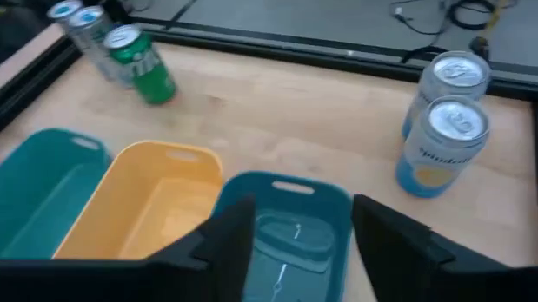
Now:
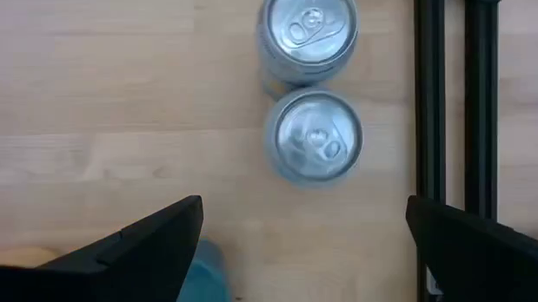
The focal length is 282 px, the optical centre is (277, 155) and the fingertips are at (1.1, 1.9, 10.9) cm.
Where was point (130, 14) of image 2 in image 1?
[328, 86]
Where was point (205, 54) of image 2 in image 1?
[367, 115]
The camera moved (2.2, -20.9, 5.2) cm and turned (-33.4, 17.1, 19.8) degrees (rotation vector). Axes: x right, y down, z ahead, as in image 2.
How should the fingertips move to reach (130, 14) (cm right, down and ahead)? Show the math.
Same point in image 1: (328, 86)
Lens distortion: small
Corrected for the turn = (328, 86) rotated by (33.4, -17.1, -19.8) degrees = (169, -152)
Disparity in y = -152 - 14 = -166 px
Pixels from centre = -152 - 155 = -307 px
Depth = (focal length · move down - pixels from centre · move ahead) / disparity = (282 · (-20.9) - (-307) · 5.2) / (-166) = (-5893.8 - (-1596.4)) / (-166) = -4297.4 / (-166) = 25.9 cm
Right of the camera ≈ -13.7 cm
Down from the camera ≈ -13.1 cm
From the fingertips = (right, down, depth) - fingertips = (-13.7, -13.1, 25.9) - (1.1, 1.9, 10.9) = (-14.8, -15.0, 15.0) cm
Between the fingers? no
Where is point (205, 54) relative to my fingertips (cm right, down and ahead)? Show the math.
Same point in image 1: (367, 115)
Lens distortion: small
Corrected for the turn = (367, 115) rotated by (33.4, -17.1, -19.8) degrees = (235, -109)
Disparity in y = -109 - 54 = -163 px
Pixels from centre = -109 - 155 = -264 px
Depth = (focal length · move down - pixels from centre · move ahead) / disparity = (282 · (-20.9) - (-264) · 5.2) / (-163) = (-5893.8 - (-1372.8)) / (-163) = -4521 / (-163) = 27.7 cm
Right of the camera = (x - centre x) · depth / focal length = (205 - 277) · 27.7 / 282 = -7.1 cm
Down from the camera = (y - centre y) · depth / focal length = (54 - 155) · 27.7 / 282 = -9.9 cm
From the fingertips = (right, down, depth) - fingertips = (-7.1, -9.9, 27.7) - (1.1, 1.9, 10.9) = (-8.2, -11.8, 16.8) cm
Between the fingers? no
